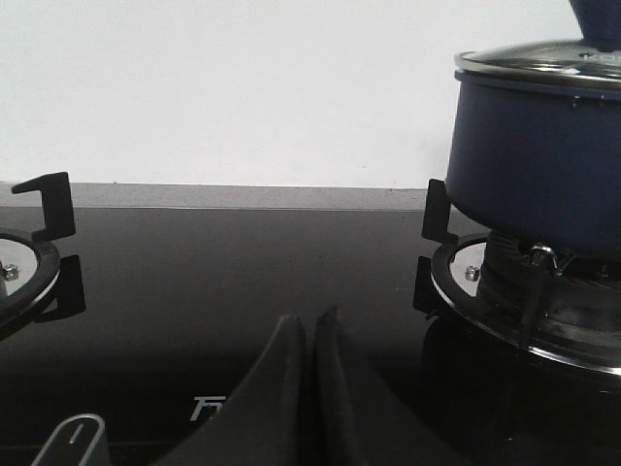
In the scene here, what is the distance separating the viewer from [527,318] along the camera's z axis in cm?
27.3

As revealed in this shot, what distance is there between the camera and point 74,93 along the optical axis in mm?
512

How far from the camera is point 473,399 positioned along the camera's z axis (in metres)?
0.239

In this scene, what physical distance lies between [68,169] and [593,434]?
0.535 m

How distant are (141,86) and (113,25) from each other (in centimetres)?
6.4

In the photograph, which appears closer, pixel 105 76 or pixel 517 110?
pixel 517 110

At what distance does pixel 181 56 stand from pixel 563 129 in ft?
1.299

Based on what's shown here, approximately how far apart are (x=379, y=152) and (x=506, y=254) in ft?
0.906

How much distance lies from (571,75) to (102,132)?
464mm

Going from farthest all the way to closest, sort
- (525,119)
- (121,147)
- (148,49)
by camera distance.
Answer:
1. (121,147)
2. (148,49)
3. (525,119)

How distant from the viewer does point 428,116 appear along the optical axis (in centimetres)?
55.2

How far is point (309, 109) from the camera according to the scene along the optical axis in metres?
0.538

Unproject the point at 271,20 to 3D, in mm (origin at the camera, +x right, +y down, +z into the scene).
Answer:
(-42, -202, 504)

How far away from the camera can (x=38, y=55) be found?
0.496 metres

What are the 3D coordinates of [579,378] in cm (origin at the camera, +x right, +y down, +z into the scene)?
(14.2, 8.7, 25.5)

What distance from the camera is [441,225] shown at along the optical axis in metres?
0.384

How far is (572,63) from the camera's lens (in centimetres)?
24.1

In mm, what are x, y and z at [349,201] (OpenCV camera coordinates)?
(42, -13, 521)

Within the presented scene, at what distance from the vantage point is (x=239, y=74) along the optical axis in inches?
20.44

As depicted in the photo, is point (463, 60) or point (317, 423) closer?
point (317, 423)

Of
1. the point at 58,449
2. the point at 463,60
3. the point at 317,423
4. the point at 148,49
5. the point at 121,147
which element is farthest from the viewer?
the point at 121,147

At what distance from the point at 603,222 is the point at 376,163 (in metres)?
0.339

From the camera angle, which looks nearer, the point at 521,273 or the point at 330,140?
the point at 521,273
